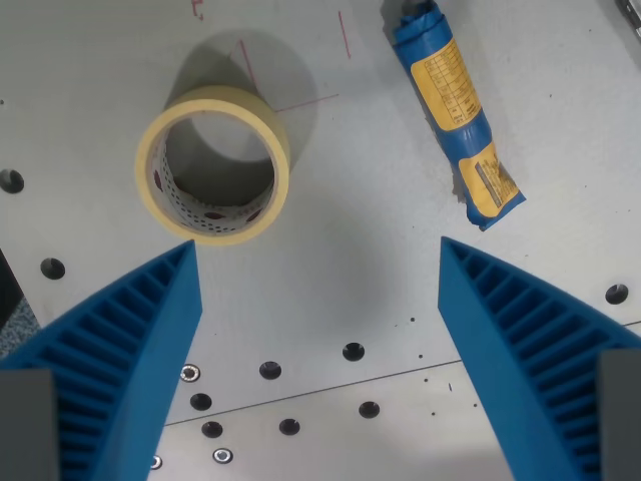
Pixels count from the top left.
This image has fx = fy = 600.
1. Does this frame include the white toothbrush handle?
no
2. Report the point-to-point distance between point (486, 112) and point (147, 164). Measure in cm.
22.7
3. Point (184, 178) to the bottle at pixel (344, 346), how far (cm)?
bottle not found
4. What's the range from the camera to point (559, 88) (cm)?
40.7
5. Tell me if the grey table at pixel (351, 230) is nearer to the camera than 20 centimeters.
no
